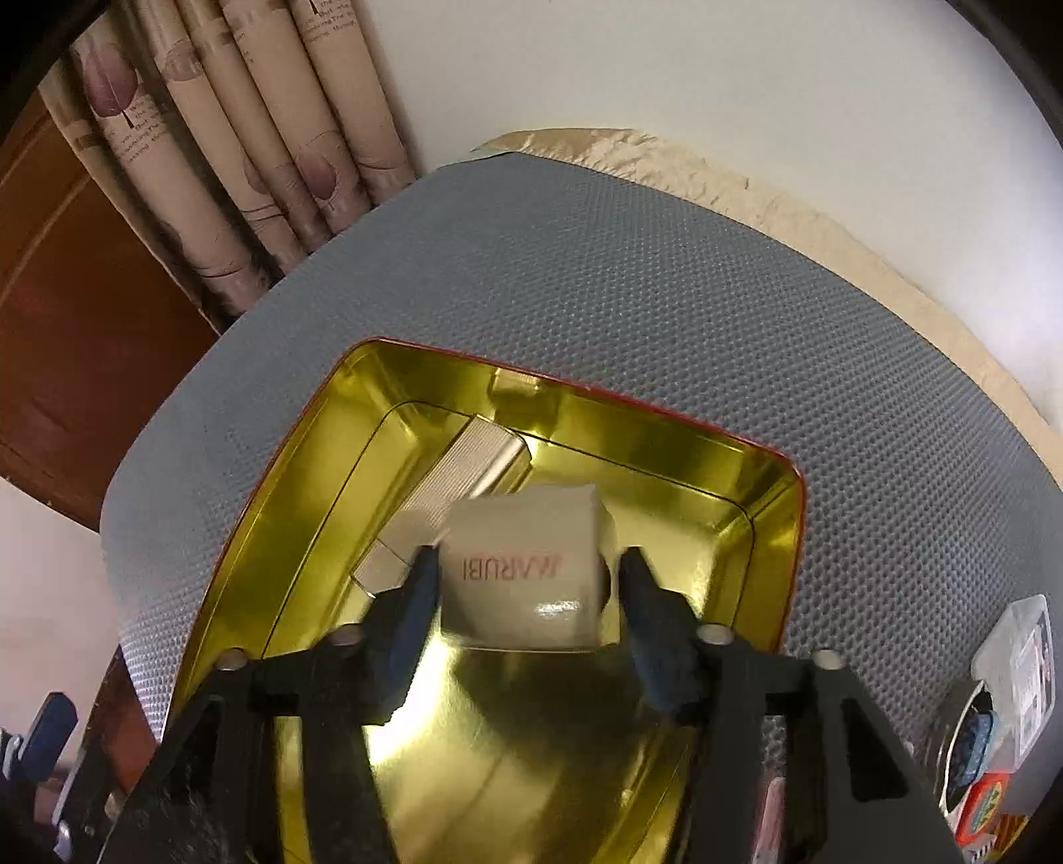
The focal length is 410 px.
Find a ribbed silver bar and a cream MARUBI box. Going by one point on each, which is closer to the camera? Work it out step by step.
Ribbed silver bar: at (466, 479), depth ≈ 15.6 cm
Cream MARUBI box: at (525, 565), depth ≈ 10.6 cm
Comparison: 10.6 < 15.6
Closer: cream MARUBI box
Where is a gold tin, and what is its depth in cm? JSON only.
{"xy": [765, 492], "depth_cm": 12.8}
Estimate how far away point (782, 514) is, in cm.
11.7
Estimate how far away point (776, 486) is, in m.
0.122
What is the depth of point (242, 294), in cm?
46.9
